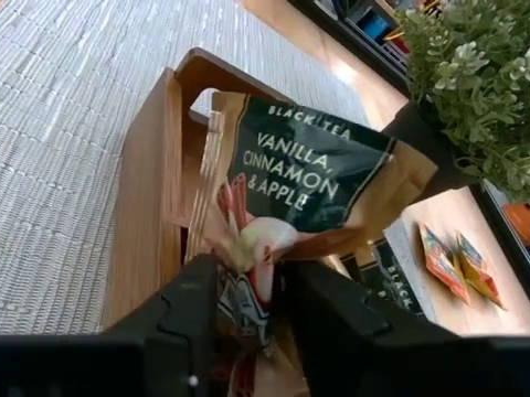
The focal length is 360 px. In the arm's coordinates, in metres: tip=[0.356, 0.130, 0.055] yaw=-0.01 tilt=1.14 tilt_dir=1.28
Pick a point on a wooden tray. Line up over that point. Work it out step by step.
Wooden tray: at (150, 210)
Going straight down, the gripper lands at: (250, 261)
Gap right in the image: about -0.025 m
Gap up in the image: about 0.026 m
Image right, in the arm's axes = (cos(yaw), sin(yaw)) = (cos(-0.01), sin(-0.01)) = (1.000, -0.010)
Image up, in the arm's axes = (-sin(yaw), cos(yaw)) = (0.010, 1.000)
Move = gap right * image right + gap up * image up = -0.025 * (1.000, -0.010) + 0.026 * (0.010, 1.000) = (-0.025, 0.026) m
New position = tip + move = (0.356, 0.130) + (-0.025, 0.026) = (0.331, 0.156) m
Distance to move = sqrt((-0.025)^2 + 0.026^2) = 0.036 m
Already lined up (within 0.02 m)? 0.036 >= 0.02, so no
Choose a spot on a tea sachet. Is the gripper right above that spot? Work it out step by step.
Tea sachet: at (304, 175)
Going straight down, the gripper lands at: (250, 261)
Gap right in the image: about -0.008 m, after correcting for the viewing angle (in raw pixels, the point is right of the landing spot)
Gap up in the image: about 0.004 m
Image right, in the arm's axes = (cos(yaw), sin(yaw)) = (cos(-0.01), sin(-0.01)) = (1.000, -0.010)
Image up, in the arm's axes = (-sin(yaw), cos(yaw)) = (0.010, 1.000)
Move = gap right * image right + gap up * image up = -0.008 * (1.000, -0.010) + 0.004 * (0.010, 1.000) = (-0.008, 0.004) m
New position = tip + move = (0.356, 0.130) + (-0.008, 0.004) = (0.348, 0.134) m
Distance to move = sqrt((-0.008)^2 + 0.004^2) = 0.009 m
Lined up (within 0.02 m)? 0.009 < 0.02, so yes
